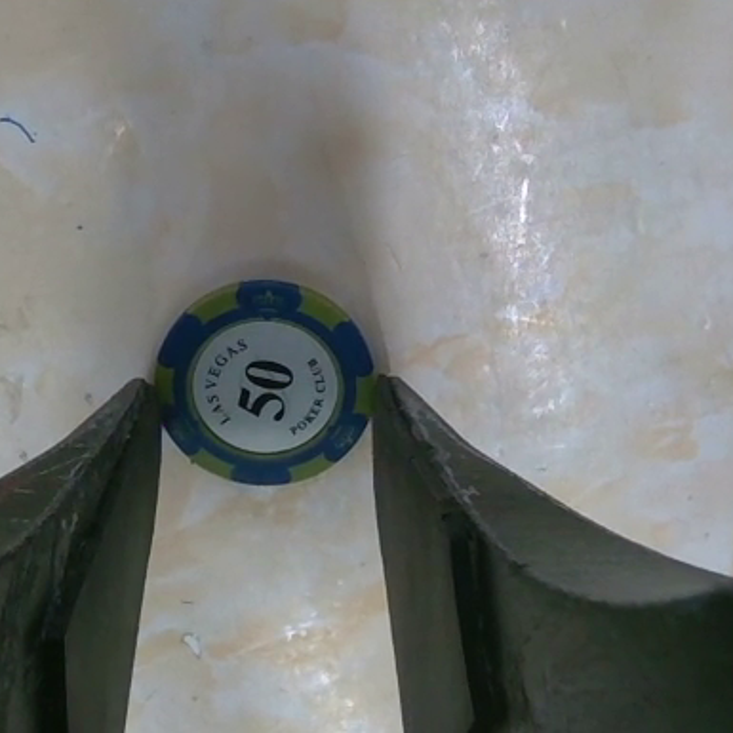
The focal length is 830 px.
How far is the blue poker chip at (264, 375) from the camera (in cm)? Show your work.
Actual size ~ 3.8 cm
Opposite edges: (247, 283), (285, 483)
Size in pixels = sqrt((285 - 247)**2 + (483 - 283)**2) = 204 px
Depth = focal length * actual size / size in pixels = 830 * 3.8 / 204 = 15.5 cm
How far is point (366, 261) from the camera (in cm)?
14.3
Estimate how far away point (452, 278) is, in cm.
14.4
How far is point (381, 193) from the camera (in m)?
0.139
